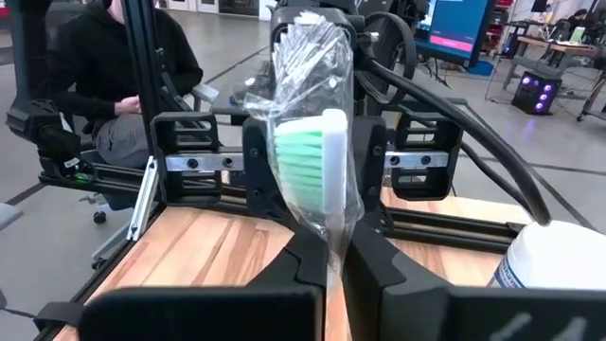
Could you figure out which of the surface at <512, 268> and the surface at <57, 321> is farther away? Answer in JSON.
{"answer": "surface at <57, 321>"}
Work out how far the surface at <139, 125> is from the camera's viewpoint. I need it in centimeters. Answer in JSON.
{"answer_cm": 117.9}
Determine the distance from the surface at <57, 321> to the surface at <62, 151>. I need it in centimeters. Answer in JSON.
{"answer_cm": 35.3}
